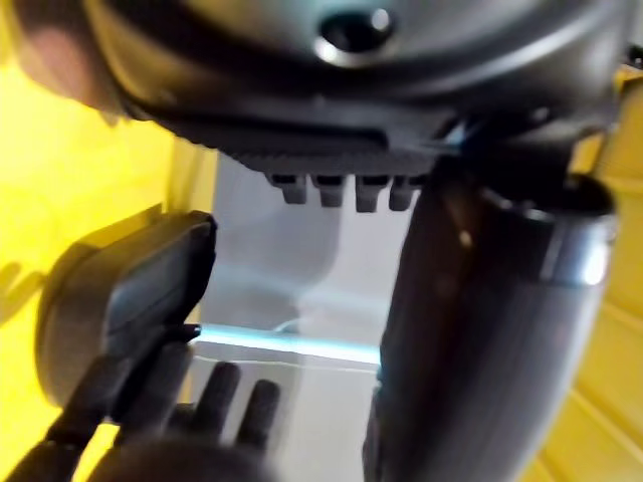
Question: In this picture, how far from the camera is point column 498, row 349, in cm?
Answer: 4.5 centimeters

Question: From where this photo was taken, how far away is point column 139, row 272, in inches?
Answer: 10.5 inches

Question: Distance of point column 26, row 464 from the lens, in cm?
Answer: 8.1 centimeters

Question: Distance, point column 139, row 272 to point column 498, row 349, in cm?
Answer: 29.8 centimeters

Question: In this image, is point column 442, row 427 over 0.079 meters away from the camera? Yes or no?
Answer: No

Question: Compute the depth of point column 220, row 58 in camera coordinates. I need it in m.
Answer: 0.040 meters

